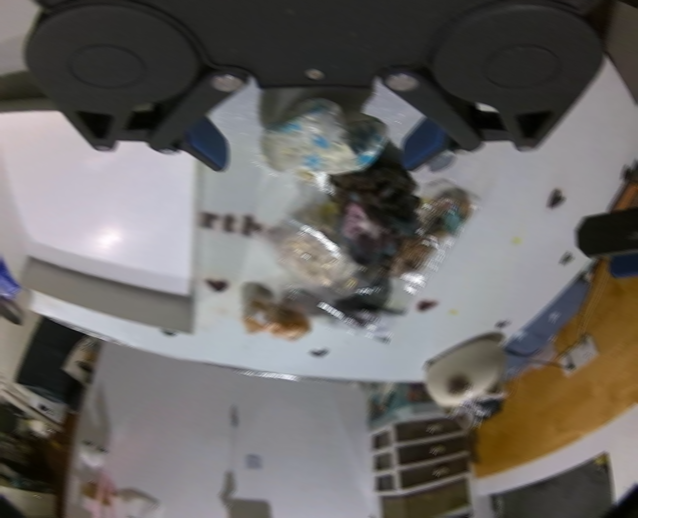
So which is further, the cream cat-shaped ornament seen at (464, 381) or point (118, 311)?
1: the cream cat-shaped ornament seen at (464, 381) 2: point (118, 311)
1
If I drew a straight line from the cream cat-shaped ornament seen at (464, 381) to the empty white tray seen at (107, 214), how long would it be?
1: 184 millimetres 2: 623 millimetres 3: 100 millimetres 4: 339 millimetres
2
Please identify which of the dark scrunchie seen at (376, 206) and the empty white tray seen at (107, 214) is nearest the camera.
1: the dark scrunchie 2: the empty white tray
1
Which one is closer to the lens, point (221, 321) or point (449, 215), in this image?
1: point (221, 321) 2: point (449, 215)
2
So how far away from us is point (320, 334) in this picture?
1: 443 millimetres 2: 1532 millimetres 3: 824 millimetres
1
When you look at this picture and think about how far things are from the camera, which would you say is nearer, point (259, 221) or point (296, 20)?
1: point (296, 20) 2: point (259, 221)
1
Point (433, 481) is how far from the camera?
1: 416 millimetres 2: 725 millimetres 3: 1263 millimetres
2
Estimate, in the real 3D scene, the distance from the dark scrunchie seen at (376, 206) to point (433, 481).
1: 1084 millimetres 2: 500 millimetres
1
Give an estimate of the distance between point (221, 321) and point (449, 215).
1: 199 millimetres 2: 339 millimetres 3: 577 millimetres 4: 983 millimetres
2
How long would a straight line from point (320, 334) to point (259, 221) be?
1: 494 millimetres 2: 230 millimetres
2
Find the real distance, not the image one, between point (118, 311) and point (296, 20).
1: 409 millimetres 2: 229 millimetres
1
